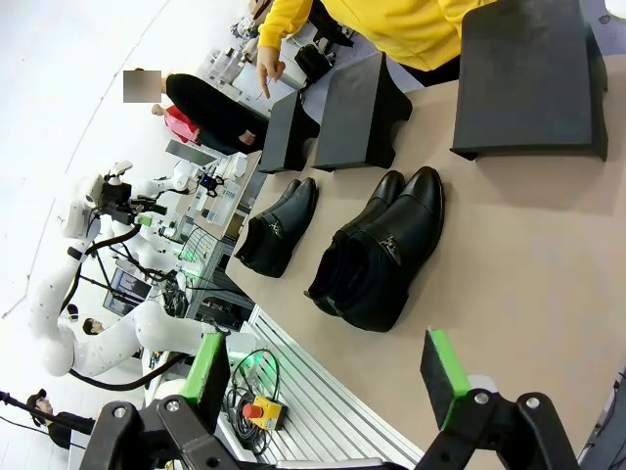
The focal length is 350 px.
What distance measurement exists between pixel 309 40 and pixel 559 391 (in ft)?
14.645

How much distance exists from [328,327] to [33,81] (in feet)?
17.334

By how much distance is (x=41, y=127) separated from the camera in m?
3.647

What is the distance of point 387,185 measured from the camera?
0.596 meters

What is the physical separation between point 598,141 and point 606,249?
0.388ft

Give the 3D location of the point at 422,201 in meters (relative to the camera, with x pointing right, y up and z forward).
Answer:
(0.160, 0.060, 0.509)

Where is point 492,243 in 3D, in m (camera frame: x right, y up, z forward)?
(0.232, -0.002, 0.424)

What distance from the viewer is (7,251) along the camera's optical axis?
3782mm

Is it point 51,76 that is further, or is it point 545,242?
point 51,76

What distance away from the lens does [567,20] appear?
29.3cm

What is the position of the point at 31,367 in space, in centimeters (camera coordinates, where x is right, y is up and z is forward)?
(-330.0, -146.8, 301.6)

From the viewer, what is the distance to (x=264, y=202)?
1.196 metres

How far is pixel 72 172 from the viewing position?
4043mm

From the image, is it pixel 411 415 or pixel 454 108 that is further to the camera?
pixel 454 108

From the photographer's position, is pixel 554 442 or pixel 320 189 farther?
pixel 320 189

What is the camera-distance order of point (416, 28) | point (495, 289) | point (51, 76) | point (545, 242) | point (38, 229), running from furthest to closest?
point (38, 229)
point (51, 76)
point (416, 28)
point (495, 289)
point (545, 242)

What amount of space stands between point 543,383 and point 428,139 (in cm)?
46.0

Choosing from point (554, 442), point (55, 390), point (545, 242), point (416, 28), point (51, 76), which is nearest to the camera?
point (554, 442)

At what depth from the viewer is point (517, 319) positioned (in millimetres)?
355

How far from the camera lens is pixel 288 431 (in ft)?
2.705

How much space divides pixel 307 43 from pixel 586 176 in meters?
4.285

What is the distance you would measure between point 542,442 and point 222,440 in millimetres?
1097

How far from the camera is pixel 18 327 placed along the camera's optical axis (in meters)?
3.457
